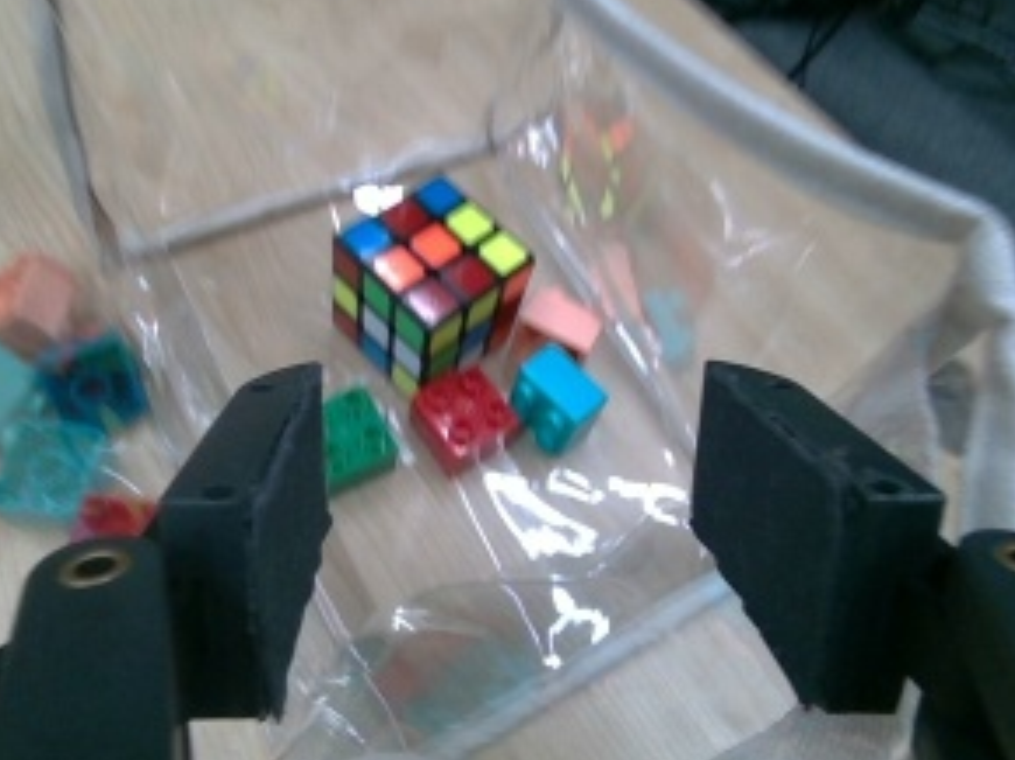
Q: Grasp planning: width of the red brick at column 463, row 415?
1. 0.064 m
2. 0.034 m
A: 2
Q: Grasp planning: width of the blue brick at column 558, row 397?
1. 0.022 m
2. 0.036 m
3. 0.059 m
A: 2
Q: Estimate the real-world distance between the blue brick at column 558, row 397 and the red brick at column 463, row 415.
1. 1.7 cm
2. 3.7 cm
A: 2
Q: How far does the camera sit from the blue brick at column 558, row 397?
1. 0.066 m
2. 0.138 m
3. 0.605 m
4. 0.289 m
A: 4
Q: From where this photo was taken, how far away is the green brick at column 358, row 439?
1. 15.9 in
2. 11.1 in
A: 2
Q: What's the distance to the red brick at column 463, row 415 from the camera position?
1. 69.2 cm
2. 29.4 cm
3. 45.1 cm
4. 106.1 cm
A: 2
